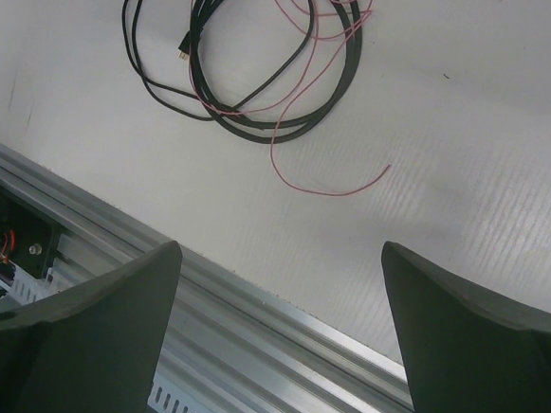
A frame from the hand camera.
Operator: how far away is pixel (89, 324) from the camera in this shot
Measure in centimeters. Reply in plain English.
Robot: Pixel (89, 324) lies at roughly 8.2 centimeters from the camera.
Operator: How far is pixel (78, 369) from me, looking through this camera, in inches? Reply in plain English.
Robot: The estimated depth of pixel (78, 369) from the camera is 3.0 inches.
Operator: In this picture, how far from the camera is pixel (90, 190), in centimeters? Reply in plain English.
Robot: Looking through the camera, pixel (90, 190) is about 39.6 centimeters away.
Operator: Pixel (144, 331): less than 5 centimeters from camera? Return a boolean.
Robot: False
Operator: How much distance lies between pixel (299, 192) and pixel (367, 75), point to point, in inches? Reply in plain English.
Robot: Going straight from pixel (299, 192) to pixel (367, 75) covers 4.0 inches.
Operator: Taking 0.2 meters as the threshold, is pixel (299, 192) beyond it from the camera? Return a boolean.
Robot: True
